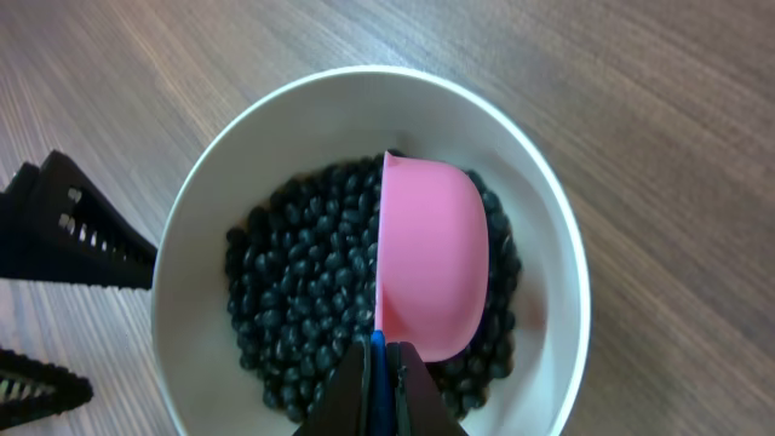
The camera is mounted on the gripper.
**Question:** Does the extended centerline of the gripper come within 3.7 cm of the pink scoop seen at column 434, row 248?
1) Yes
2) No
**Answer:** 1

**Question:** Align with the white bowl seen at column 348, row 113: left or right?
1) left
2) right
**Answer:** 1

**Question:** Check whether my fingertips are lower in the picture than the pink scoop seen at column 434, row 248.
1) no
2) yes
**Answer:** 2

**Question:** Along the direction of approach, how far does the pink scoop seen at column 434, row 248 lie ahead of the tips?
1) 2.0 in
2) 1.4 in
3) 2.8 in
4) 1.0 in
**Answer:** 2

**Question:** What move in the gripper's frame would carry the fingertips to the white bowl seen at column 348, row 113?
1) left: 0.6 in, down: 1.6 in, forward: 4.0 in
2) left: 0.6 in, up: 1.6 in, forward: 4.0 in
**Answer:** 2

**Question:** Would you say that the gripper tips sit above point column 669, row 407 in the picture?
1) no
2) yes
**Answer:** 2

